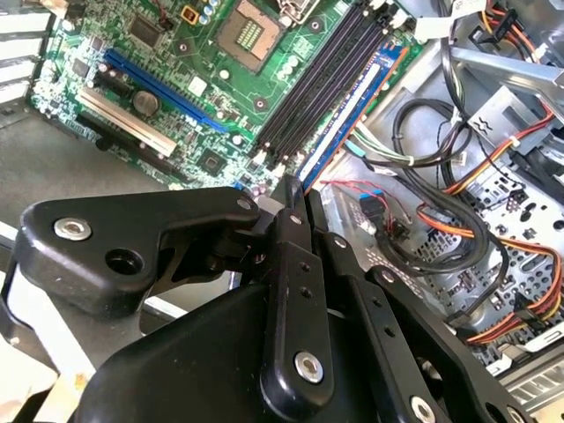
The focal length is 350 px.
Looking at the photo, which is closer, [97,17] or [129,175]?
[97,17]

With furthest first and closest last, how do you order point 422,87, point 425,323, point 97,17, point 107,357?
point 422,87 → point 97,17 → point 425,323 → point 107,357

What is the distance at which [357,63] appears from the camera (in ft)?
0.93

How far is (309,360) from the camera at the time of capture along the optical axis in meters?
0.06

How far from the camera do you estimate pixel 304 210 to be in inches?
5.33

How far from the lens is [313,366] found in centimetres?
6.4

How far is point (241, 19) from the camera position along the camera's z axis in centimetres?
26.9

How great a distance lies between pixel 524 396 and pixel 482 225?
0.44m

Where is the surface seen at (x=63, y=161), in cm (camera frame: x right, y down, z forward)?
(-17.9, -4.1, 28.5)

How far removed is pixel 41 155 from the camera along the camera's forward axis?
10.83 inches

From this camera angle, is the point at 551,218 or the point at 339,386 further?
the point at 551,218

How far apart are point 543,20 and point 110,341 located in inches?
13.30

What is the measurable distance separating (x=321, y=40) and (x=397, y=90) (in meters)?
0.08

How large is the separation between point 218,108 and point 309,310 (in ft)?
0.85

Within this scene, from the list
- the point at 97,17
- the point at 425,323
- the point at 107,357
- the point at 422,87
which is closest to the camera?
the point at 107,357

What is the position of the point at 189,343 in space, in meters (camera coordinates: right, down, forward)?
(-0.017, 0.024, 0.063)

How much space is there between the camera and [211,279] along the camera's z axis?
107 mm

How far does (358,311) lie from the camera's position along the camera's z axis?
8.7 cm

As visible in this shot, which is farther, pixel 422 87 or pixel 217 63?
pixel 422 87

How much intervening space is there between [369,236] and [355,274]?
0.20 m

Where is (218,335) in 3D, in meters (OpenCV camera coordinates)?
(-0.012, 0.024, 0.068)

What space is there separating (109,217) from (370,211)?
26.6 centimetres

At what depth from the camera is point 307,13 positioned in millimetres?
266
